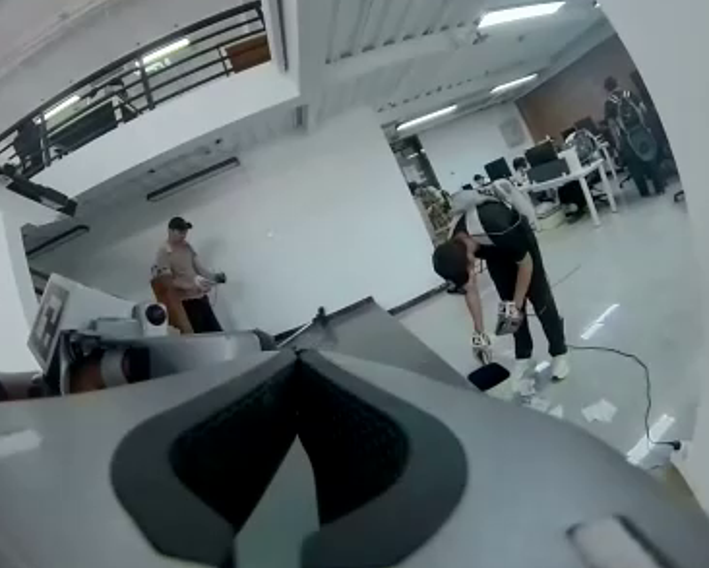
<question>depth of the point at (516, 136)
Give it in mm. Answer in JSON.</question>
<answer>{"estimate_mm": 5226}</answer>
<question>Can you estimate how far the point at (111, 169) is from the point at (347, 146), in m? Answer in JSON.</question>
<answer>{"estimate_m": 2.877}</answer>
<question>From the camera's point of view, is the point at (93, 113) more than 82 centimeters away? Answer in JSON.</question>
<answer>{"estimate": true}</answer>
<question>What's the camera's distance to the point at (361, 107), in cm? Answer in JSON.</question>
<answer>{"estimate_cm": 361.5}</answer>
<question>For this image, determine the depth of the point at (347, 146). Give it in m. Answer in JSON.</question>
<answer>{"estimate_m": 3.627}</answer>
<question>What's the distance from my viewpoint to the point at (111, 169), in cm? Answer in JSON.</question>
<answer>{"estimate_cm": 203.8}</answer>
